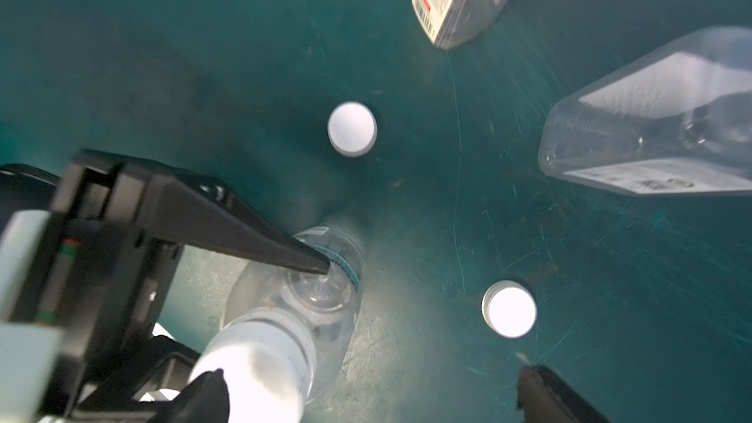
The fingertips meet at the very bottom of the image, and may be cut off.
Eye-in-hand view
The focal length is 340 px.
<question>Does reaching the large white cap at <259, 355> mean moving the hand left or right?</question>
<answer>Left.</answer>
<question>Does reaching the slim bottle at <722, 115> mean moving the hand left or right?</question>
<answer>Right.</answer>
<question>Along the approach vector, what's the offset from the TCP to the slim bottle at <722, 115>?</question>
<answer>~8.7 cm.</answer>
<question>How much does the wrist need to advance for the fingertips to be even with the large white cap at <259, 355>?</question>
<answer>~1.0 cm.</answer>
